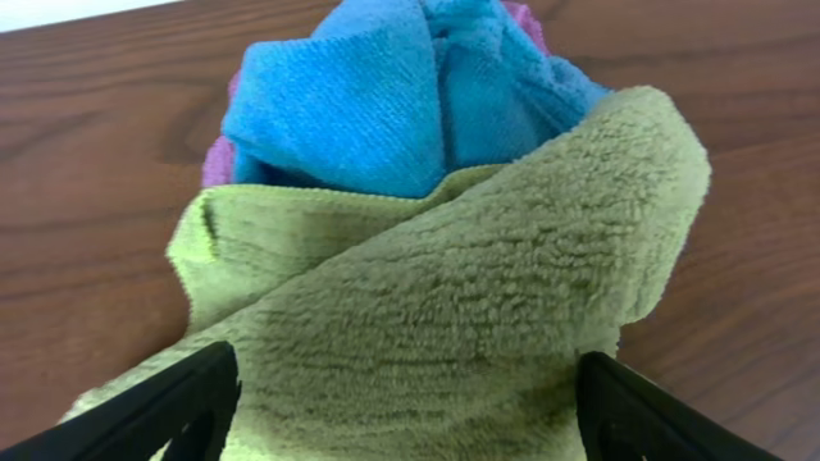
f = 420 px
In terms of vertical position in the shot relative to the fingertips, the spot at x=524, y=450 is further down.
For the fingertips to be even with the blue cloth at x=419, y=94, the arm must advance 0.065 metres.
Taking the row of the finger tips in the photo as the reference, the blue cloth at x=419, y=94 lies above it.
